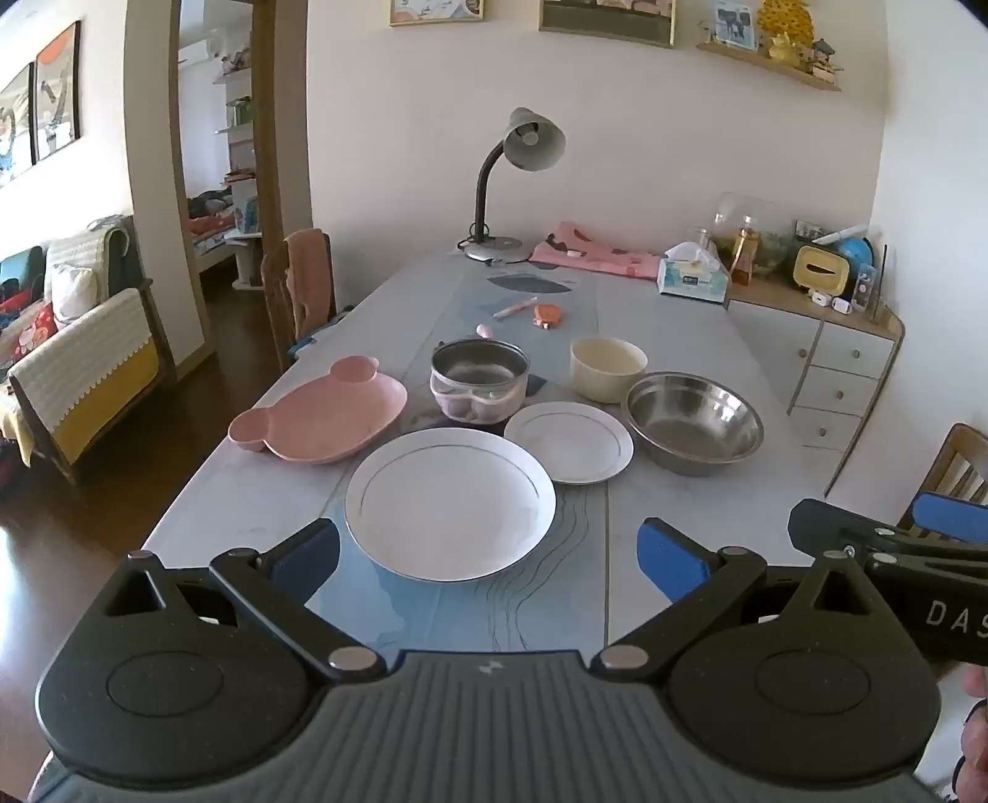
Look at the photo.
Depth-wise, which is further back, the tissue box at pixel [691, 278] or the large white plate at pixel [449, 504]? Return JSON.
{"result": "tissue box"}

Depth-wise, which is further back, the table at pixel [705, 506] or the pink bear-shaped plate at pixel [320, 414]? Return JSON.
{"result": "pink bear-shaped plate"}

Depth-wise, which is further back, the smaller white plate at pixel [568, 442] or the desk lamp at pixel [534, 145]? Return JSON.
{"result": "desk lamp"}

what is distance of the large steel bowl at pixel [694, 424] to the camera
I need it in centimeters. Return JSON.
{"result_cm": 60.2}

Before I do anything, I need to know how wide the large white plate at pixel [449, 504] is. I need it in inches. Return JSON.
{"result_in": 8.1}

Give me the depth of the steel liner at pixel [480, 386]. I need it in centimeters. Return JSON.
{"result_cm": 53.7}

